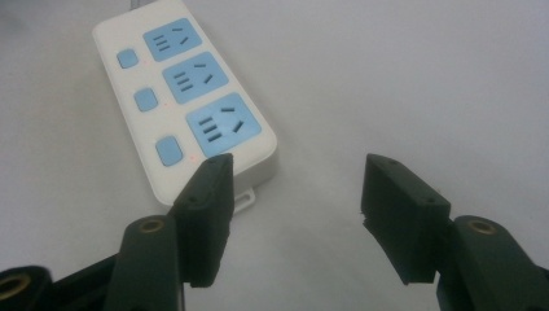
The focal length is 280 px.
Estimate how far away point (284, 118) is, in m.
0.194
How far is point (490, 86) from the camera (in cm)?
19.9
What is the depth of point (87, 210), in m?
0.169
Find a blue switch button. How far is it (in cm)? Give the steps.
Location: (168, 149)
Edges: (160, 155), (179, 146)
Size in the image = √((179 - 160)² + (155 - 146)²) = 21 px
True size ≈ 1.1 cm
Distance = focal length × true size / size in the image = 280 × 1.1 / 21 = 14.7 cm
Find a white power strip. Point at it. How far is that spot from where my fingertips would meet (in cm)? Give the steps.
Where the fingertips would meet: pixel (296, 171), depth ≈ 11.2 cm
White power strip: pixel (193, 117), depth ≈ 16.2 cm
Ahead = object depth - fingertip depth = 16.2 - 11.2 = 5.0 cm
Right of the fingertips ≈ -5.5 cm
Down from the fingertips ≈ -2.8 cm
Straight-line distance = √(ahead² + right² + down²) = √(5.0² + (-5.5)² + (-2.8)²) = 7.9 cm
